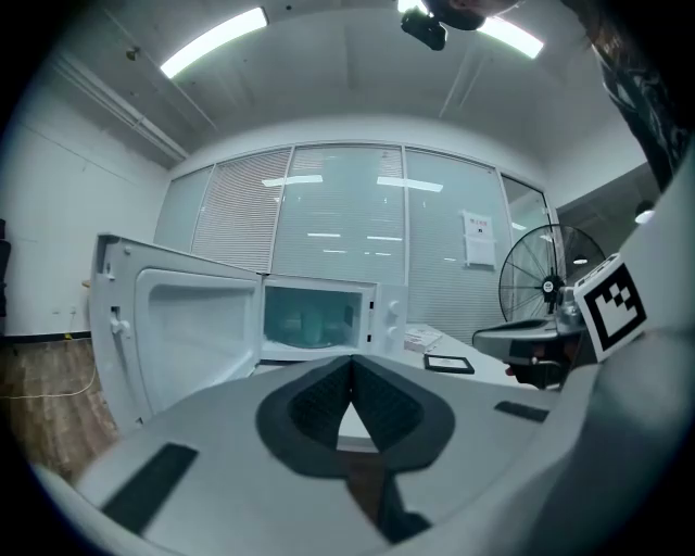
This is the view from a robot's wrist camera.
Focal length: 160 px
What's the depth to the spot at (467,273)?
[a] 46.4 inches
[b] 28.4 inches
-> a
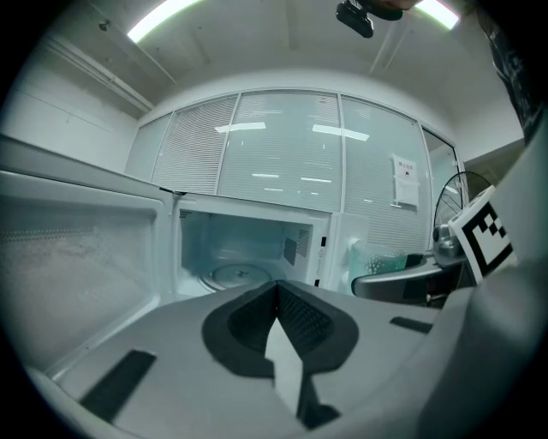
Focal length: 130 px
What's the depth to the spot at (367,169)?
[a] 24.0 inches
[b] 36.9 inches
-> b
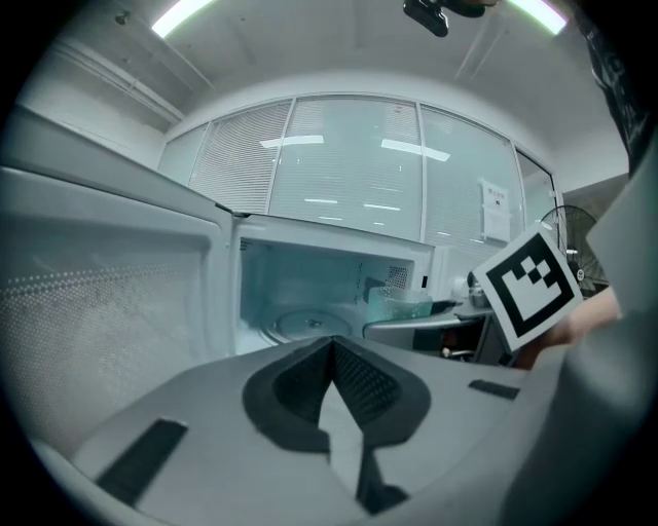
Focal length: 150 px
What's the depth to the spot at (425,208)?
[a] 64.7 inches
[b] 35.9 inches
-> b
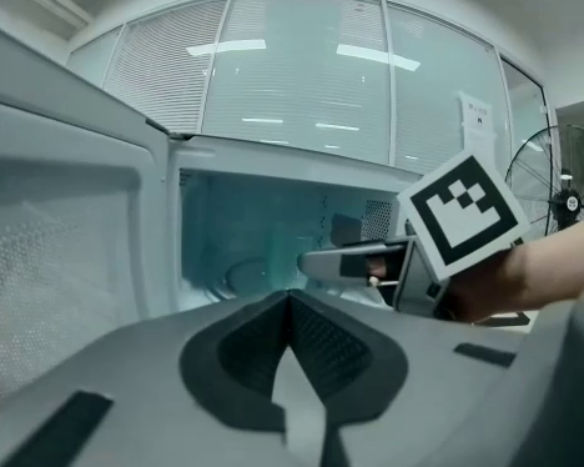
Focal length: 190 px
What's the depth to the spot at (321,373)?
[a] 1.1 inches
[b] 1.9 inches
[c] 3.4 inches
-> c
